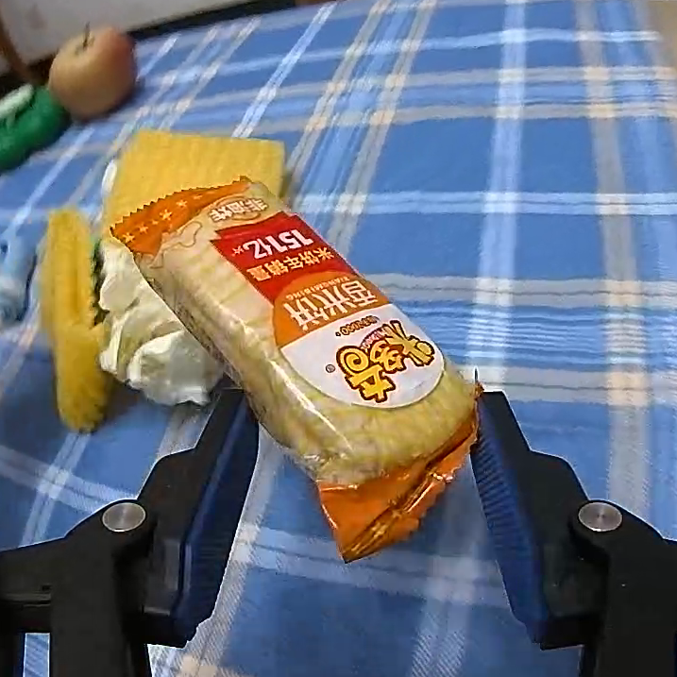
> 0.65 inches: is the orange biscuit packet @ (342, 377) wider than that?
yes
> What distance separates the orange biscuit packet @ (342, 377) from the camera? No need to be exact. Write numbers in words.
four inches
